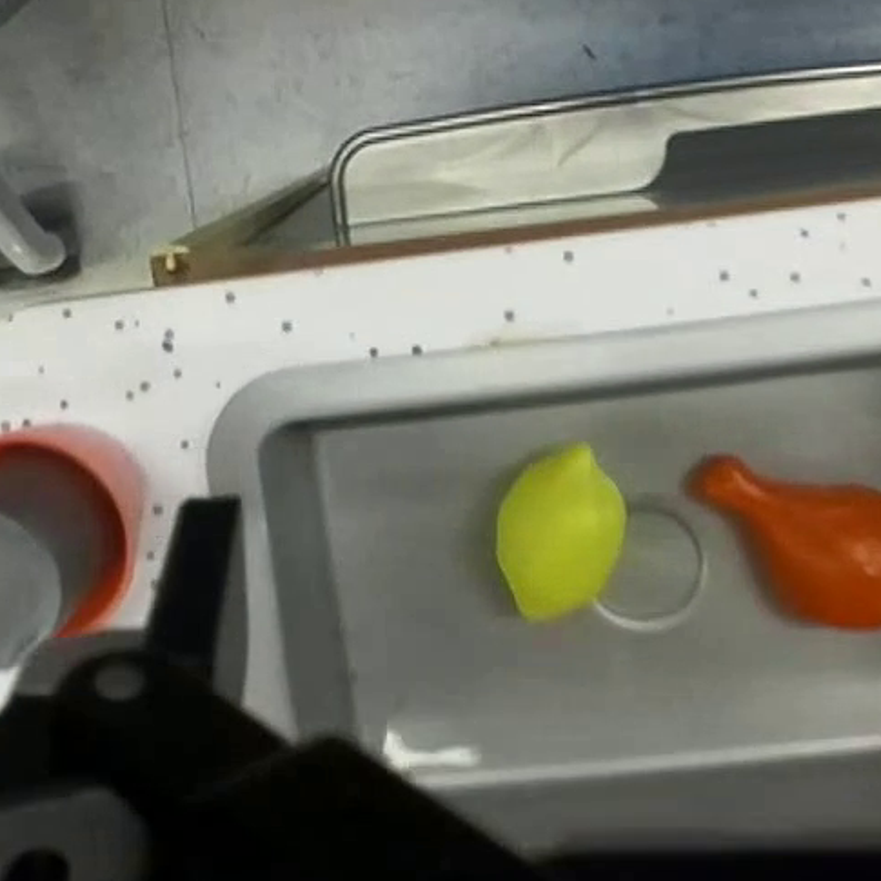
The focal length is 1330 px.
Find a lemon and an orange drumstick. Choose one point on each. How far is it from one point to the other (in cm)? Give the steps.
Lemon: pixel (558, 529), depth: about 39.7 cm
Orange drumstick: pixel (843, 553), depth: about 39.8 cm
Difference in the image plane: about 8.5 cm
Depth difference = 39.8 - 39.7 = 0.1 cm
Total distance = sqrt(difference in the image plane^2 + depth difference^2) = sqrt(8.5^2 + 0.1^2) = 8.5 cm
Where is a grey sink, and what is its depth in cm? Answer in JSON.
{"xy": [642, 709], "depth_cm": 44.2}
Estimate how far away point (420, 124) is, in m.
0.477
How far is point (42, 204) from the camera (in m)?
0.925
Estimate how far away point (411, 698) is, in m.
0.446
